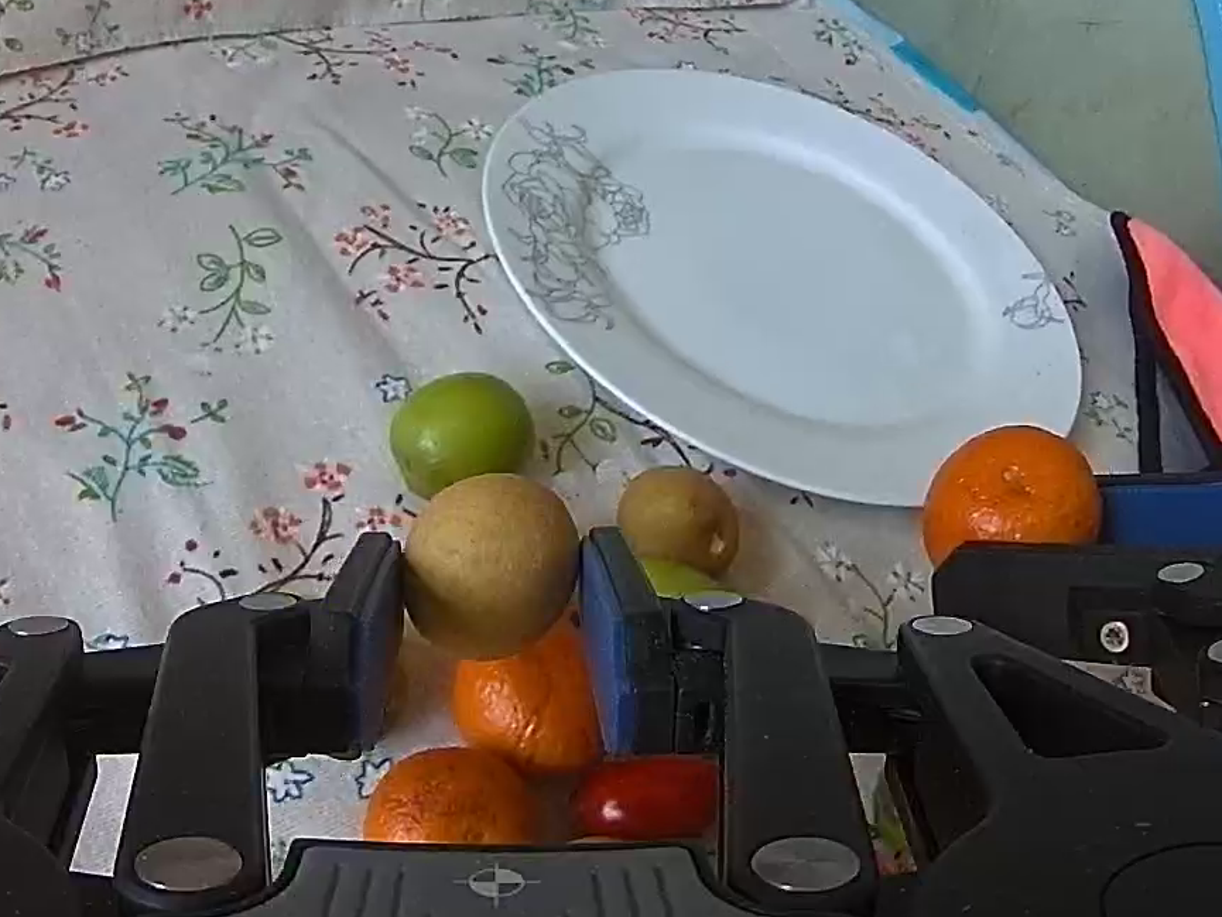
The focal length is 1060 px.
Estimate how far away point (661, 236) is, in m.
0.327
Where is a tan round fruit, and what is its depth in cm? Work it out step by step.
Position in the image: (495, 540)
Edges: (490, 474), (490, 659)
Apparent size = 659 - 474 = 185 px
Actual size ≈ 2.6 cm
Distance from the camera = focal length × actual size / apparent size = 1060 × 2.6 / 185 = 14.9 cm
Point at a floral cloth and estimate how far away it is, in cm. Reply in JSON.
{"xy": [40, 279], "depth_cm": 27.0}
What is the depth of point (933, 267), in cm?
35.0
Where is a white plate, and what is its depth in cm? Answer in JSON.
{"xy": [777, 279], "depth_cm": 32.3}
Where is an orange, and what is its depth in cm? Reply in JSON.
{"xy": [1020, 483], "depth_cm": 16.1}
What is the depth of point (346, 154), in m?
0.330
